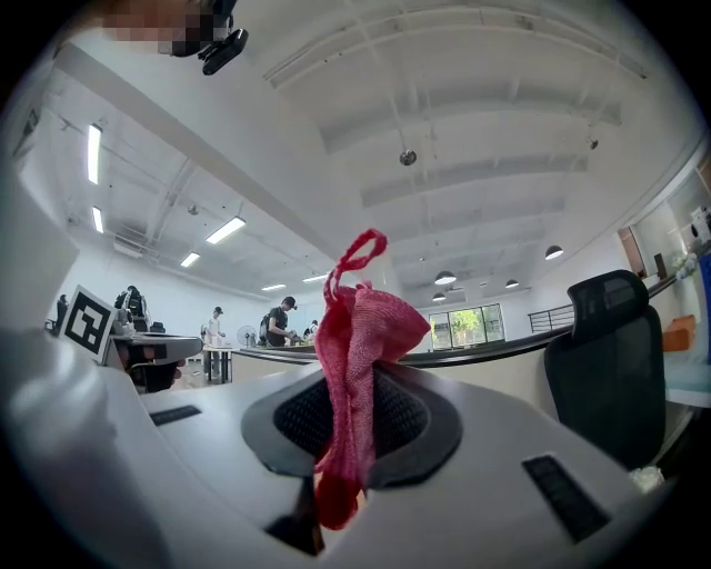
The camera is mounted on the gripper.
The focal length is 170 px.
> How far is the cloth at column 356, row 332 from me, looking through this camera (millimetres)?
It's roughly 97 mm from the lens.
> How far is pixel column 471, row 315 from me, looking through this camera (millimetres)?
It's roughly 5408 mm from the lens.
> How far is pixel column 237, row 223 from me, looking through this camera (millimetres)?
It's roughly 2351 mm from the lens.
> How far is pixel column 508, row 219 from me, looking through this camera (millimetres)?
It's roughly 3280 mm from the lens.
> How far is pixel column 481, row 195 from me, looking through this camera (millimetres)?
It's roughly 2811 mm from the lens.
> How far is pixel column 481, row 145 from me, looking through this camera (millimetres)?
It's roughly 1914 mm from the lens.
